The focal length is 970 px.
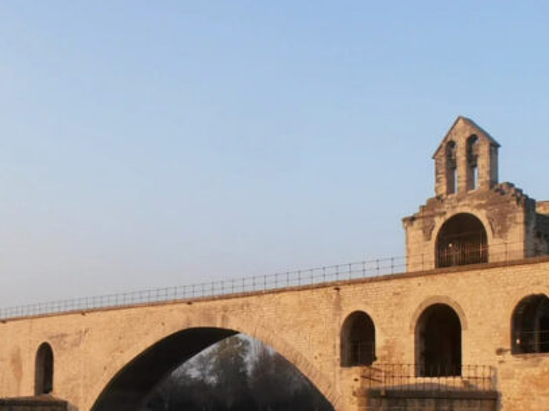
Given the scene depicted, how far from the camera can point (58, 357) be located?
45.8 m

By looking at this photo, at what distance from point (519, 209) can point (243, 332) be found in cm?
1144

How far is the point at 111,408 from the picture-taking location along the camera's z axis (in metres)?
44.7

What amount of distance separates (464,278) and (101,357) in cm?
2105

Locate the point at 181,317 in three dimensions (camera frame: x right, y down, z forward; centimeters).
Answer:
(-378, 459, 3948)

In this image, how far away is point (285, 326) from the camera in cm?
3387

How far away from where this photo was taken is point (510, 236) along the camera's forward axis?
1201 inches

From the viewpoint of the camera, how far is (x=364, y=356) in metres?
32.6

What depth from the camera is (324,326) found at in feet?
105

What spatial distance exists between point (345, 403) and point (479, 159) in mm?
9127

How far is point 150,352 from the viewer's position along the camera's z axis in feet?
136

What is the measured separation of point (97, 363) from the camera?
4350 cm

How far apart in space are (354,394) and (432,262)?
236 inches

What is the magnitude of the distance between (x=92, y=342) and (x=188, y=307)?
7.14 meters

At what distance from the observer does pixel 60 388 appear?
45.9 metres

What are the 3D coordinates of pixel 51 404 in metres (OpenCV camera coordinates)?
(-10.27, 9.24, 44.54)

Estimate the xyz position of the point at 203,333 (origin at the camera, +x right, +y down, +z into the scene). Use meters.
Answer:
(-2.96, 5.33, 40.03)

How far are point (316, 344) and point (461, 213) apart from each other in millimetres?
6556
